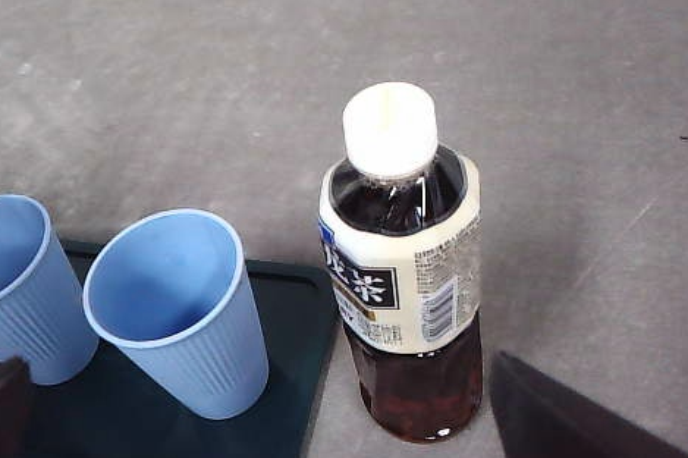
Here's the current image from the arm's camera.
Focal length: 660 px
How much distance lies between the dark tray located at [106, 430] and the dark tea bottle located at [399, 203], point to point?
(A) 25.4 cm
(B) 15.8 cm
A
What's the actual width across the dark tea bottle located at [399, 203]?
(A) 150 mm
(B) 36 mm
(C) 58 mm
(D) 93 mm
C
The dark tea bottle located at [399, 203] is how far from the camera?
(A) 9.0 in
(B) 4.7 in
A
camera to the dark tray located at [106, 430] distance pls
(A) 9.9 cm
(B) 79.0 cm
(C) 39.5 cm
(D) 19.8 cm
C
